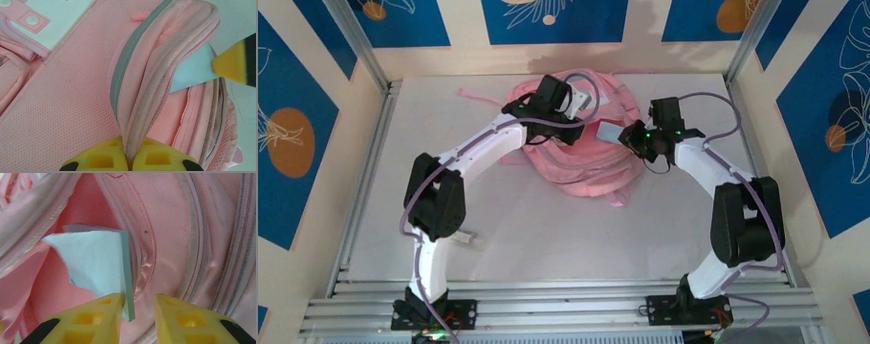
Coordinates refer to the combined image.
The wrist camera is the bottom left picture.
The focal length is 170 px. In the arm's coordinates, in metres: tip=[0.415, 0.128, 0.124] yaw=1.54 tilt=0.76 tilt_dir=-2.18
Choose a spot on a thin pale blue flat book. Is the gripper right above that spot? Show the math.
Thin pale blue flat book: at (96, 258)
Where the gripper would land: (168, 285)
Offset right in the image ≈ -0.034 m
Offset up in the image ≈ 0.021 m
Image right, in the arm's axes = (cos(yaw), sin(yaw)) = (cos(1.54), sin(1.54)) = (0.031, 1.000)
Image up, in the arm's axes = (-sin(yaw), cos(yaw)) = (-1.000, 0.031)
Move = offset right × image right + offset up × image up = -0.034 × (0.031, 1.000) + 0.021 × (-1.000, 0.031) = (-0.022, -0.033) m
Target = tip + move = (0.415, 0.128) + (-0.022, -0.033) = (0.393, 0.095) m
Length of the move = √((-0.022)² + (-0.033)²) = 0.040 m
Lined up (within 0.02 m)? 0.040 ≥ 0.02, so no
